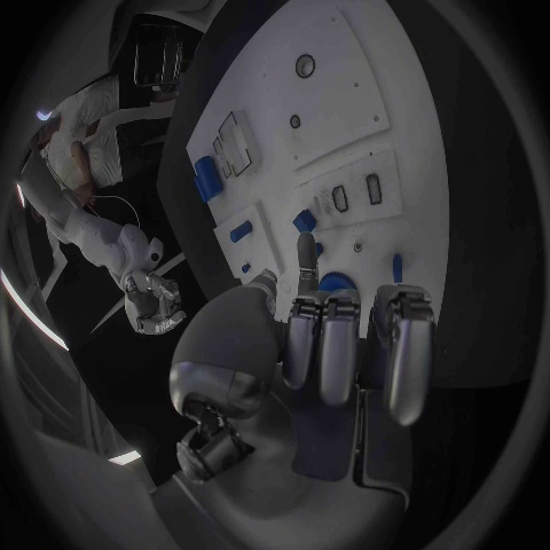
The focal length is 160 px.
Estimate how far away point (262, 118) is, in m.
0.160
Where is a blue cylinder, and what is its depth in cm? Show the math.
Position in the image: (206, 180)
Edges: (199, 159), (213, 196)
Size in the image = sqrt((213 - 199)^2 + (196 - 159)^2) = 40 px
True size ≈ 6.0 cm
Distance = focal length * true size / size in the image = 160 * 6.0 / 40 = 24.0 cm
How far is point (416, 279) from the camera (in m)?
0.140
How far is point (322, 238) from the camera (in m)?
0.201
